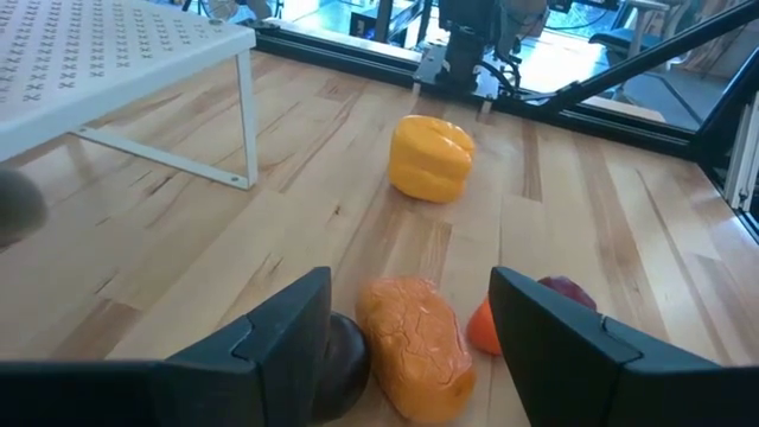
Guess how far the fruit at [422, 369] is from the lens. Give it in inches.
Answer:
7.5 in
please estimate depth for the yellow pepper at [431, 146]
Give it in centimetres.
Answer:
34.0 cm
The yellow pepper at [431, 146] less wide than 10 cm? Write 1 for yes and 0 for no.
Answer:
1
